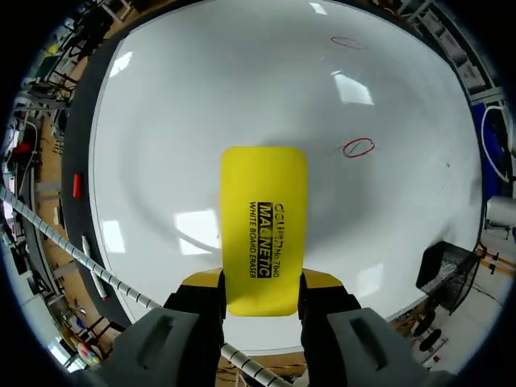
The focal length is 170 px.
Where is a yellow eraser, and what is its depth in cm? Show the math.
Pixel: (264, 185)
Endpoints: (222, 231), (305, 231)
Span in the image = 305 - 222 = 83 px
True span ≈ 4.3 cm
Distance = focal length * true span / span in the image = 170 * 4.3 / 83 = 8.8 cm
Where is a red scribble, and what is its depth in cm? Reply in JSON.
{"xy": [363, 139], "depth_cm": 14.7}
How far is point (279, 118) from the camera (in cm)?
14.7
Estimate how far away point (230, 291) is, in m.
0.086
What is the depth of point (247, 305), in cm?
8.6
